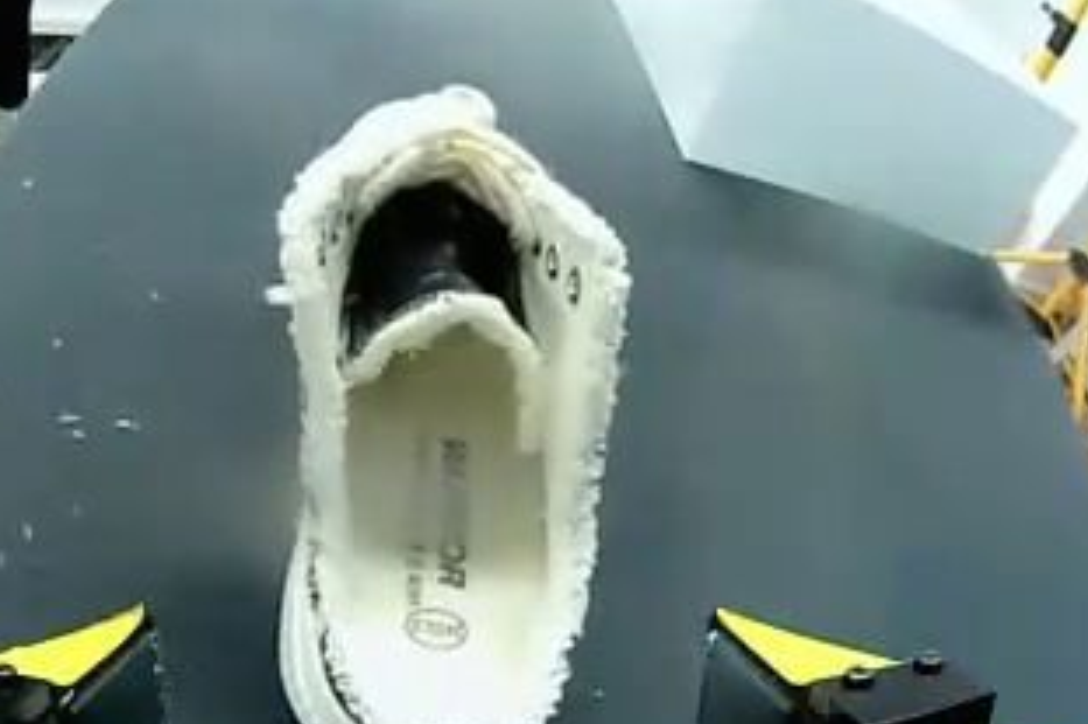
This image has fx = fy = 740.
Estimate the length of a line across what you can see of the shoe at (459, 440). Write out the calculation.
Actual size ≈ 7.5 cm
Opposite edges: (302, 423), (604, 456)
Size in pixels = √((604 - 302)² + (456 - 423)²) = 304 px
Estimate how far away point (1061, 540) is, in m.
0.293
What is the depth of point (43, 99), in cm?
34.4
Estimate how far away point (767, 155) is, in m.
0.418
